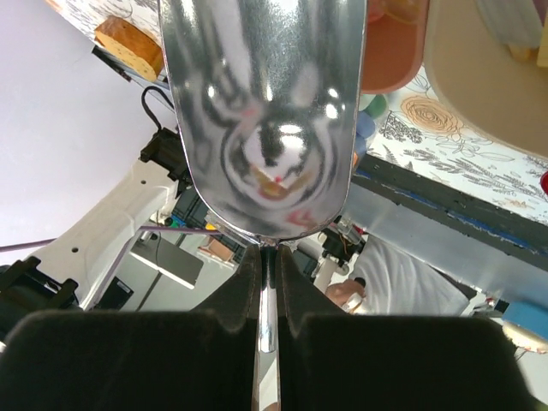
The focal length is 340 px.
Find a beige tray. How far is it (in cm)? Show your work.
Position in the image: (497, 93)
Edges: (456, 114), (509, 57)
Span in the image = sqrt((509 - 456)**2 + (114 - 57)**2) = 78 px
Real span ~ 2.7 cm
Distance = focal length * real span / span in the image = 340 * 2.7 / 78 = 11.8 cm
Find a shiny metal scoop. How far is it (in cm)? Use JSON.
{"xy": [263, 72], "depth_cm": 9.8}
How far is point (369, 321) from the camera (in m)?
0.034
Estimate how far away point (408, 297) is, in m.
0.981
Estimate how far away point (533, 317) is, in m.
0.525
